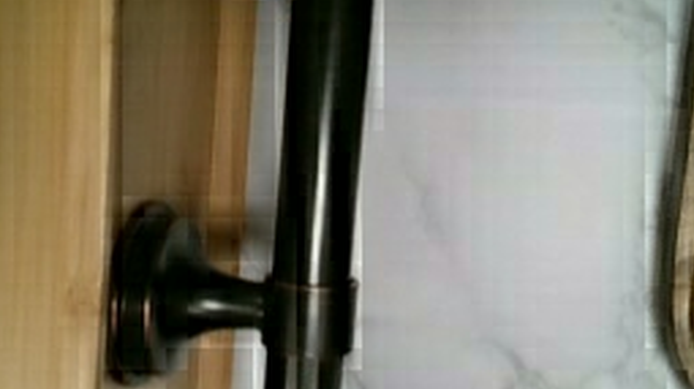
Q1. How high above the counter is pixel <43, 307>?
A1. Measured up from the counter, pixel <43, 307> is at 0.131 m.

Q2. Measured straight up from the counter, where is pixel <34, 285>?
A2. Relative to the counter, the height of pixel <34, 285> is 0.131 m.

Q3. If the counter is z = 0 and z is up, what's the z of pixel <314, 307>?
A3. Pixel <314, 307> is 0.092 m above the counter.

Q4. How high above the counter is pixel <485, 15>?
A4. Pixel <485, 15> is 0.000 m above the counter.

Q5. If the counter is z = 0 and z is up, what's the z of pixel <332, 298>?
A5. Pixel <332, 298> is 0.090 m above the counter.

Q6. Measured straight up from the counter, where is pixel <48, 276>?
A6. Pixel <48, 276> is 0.131 m above the counter.

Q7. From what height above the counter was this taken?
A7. The lens's height over the counter is 0.302 m.

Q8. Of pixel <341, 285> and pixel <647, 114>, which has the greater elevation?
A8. Of pixel <341, 285> and pixel <647, 114>, pixel <341, 285> is higher.

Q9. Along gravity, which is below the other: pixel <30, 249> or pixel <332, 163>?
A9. The one that's lower is pixel <332, 163>.

